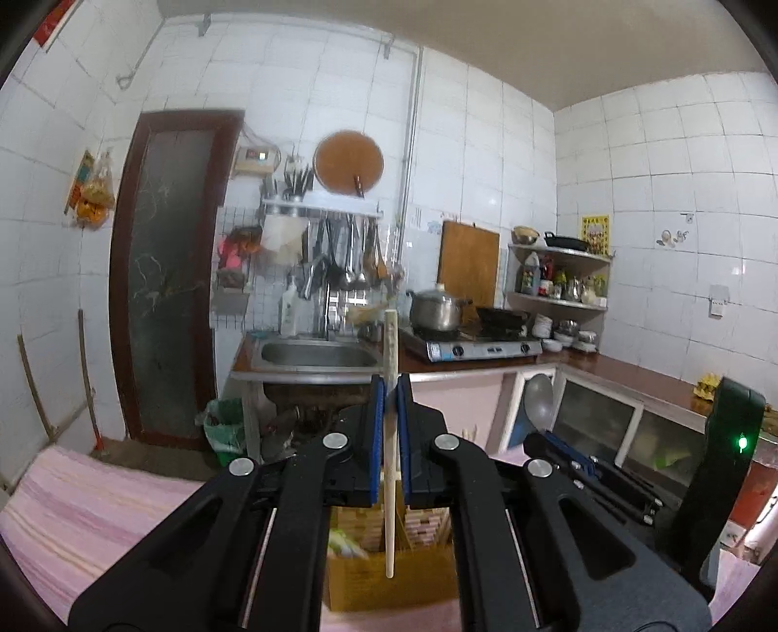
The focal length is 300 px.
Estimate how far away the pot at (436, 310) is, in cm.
133.4
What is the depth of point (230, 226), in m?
1.27
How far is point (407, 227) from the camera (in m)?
1.61
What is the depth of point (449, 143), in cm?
163.3
